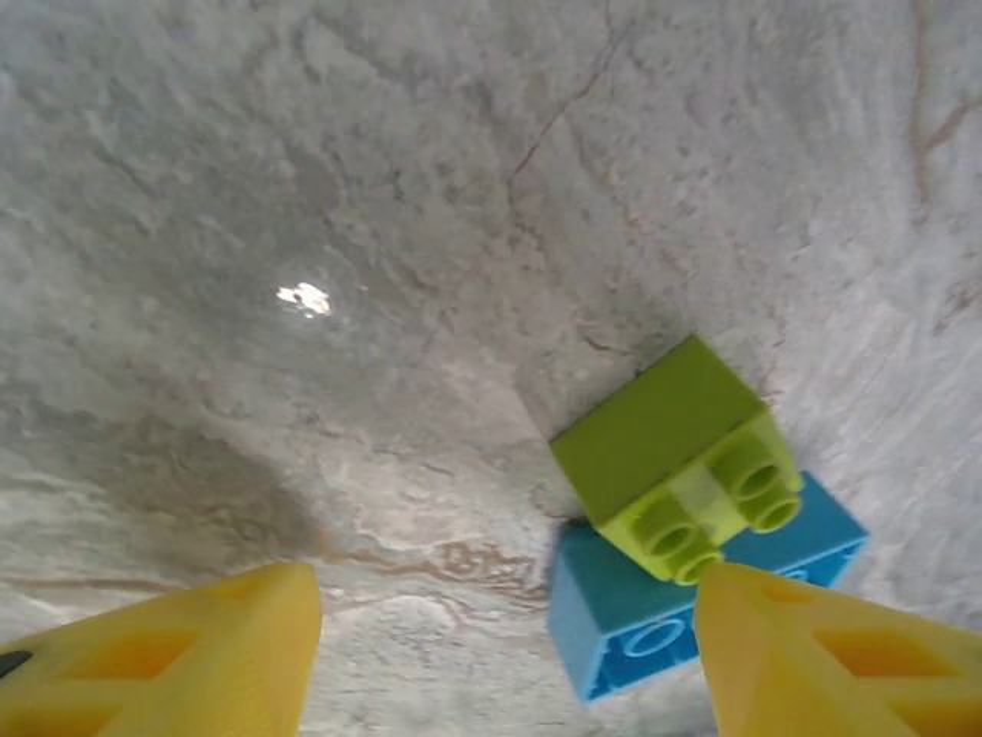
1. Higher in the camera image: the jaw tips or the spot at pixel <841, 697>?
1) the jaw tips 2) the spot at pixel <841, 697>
1
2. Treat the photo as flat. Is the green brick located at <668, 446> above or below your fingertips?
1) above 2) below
1
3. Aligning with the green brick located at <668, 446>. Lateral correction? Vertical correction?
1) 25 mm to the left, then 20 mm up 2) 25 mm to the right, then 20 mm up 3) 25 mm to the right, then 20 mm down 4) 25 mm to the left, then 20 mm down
2
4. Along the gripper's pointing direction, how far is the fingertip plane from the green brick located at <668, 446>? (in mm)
12 mm
